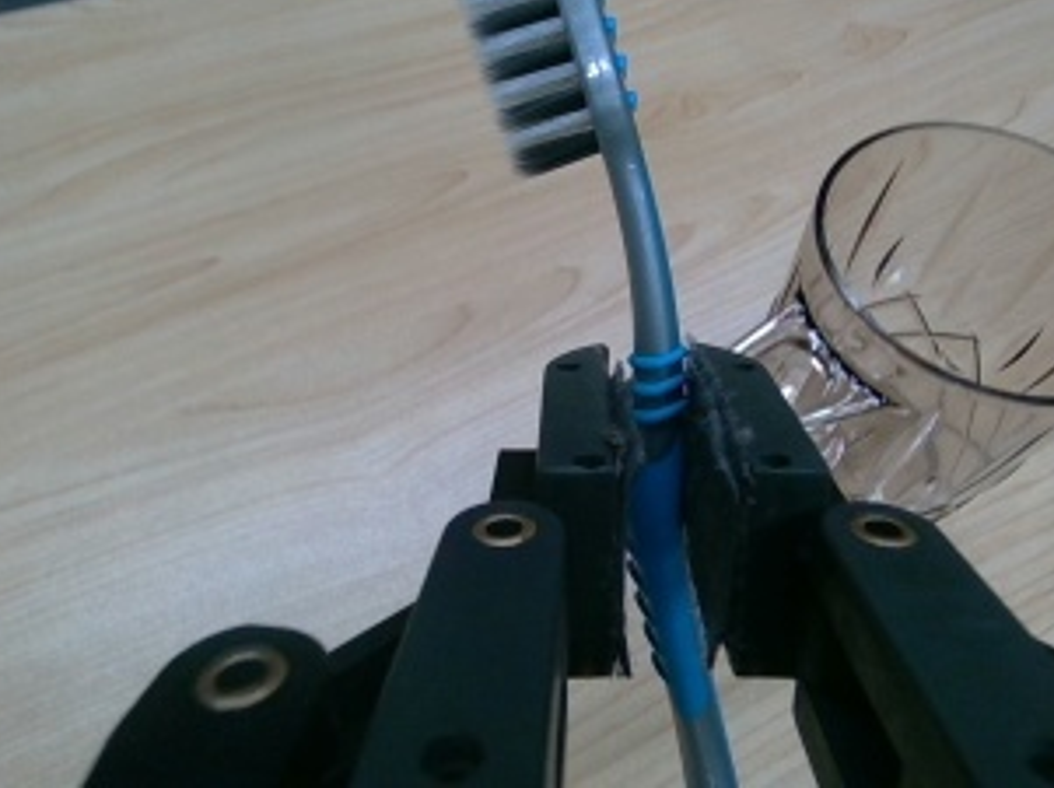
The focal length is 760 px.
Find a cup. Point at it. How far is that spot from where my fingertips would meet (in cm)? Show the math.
Where the fingertips would meet: at (639, 419), depth ≈ 11.4 cm
Cup: at (975, 313), depth ≈ 21.6 cm
Ahead = object depth - fingertip depth = 21.6 - 11.4 = 10.2 cm
Right of the fingertips ≈ 10.4 cm
Down from the fingertips ≈ -2.3 cm
Straight-line distance = sqrt(ahead^2 + right^2 + down^2) = sqrt(10.2^2 + 10.4^2 + (-2.3)^2) = 14.7 cm
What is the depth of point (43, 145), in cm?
29.6
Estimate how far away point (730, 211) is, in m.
0.300
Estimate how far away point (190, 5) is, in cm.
34.6
